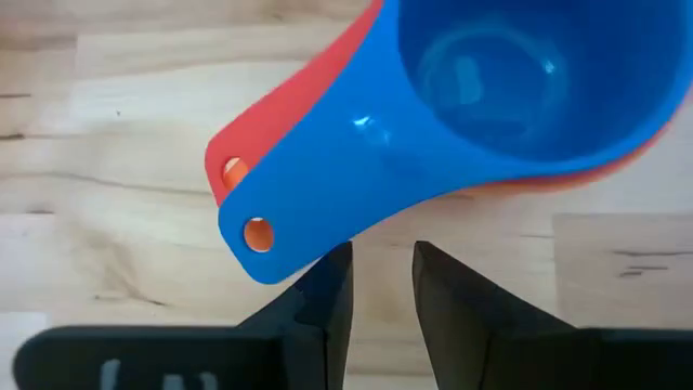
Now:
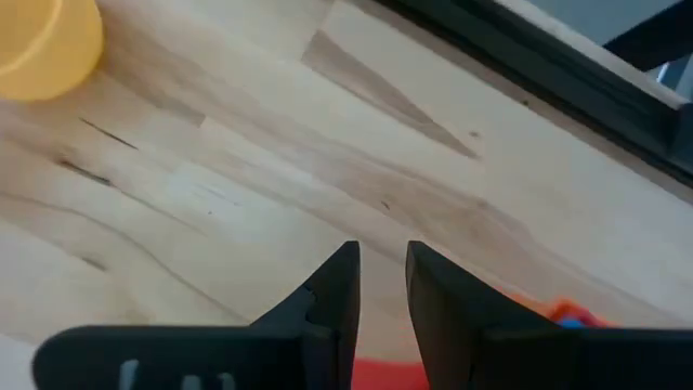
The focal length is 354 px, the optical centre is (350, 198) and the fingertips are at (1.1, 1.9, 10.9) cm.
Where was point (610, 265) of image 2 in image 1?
out of view
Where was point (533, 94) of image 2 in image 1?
out of view
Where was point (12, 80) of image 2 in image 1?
out of view
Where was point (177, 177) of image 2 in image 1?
[74, 99]
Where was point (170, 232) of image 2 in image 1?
[91, 147]
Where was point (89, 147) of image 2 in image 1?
out of view
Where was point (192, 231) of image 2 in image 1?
[110, 137]
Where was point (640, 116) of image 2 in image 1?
out of view
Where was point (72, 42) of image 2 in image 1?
out of view
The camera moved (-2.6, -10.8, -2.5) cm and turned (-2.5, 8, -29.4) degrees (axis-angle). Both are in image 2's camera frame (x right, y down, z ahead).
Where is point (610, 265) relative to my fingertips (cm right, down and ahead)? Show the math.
In image 1: out of view, so can't triangulate
Depth ≈ 19.3 cm
Right of the camera = (x − centre x) × depth ÷ focal length = (610 − 350) × 19.3 ÷ 354 = 14.2 cm
Down from the camera = (y − centre y) × depth ÷ focal length = (265 − 198) × 19.3 ÷ 354 = 3.7 cm
Offset = (right, down, depth) − fingertips = (14.2, 3.7, 19.3) − (1.1, 1.9, 10.9) = (13.1, 1.8, 8.4) cm
Would closing now pinch that exact spot? no
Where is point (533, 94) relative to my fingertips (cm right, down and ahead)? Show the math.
In image 1: out of view, so can't triangulate
Depth ≈ 19.5 cm
Right of the camera = (x − centre x) × depth ÷ focal length = (533 − 350) × 19.5 ÷ 354 = 10.1 cm
Down from the camera = (y − centre y) × depth ÷ focal length = (94 − 198) × 19.5 ÷ 354 = -5.7 cm
Offset = (right, down, depth) − fingertips = (10.1, -5.7, 19.5) − (1.1, 1.9, 10.9) = (9.0, -7.6, 8.6) cm
Would closing now pinch that exact spot? no
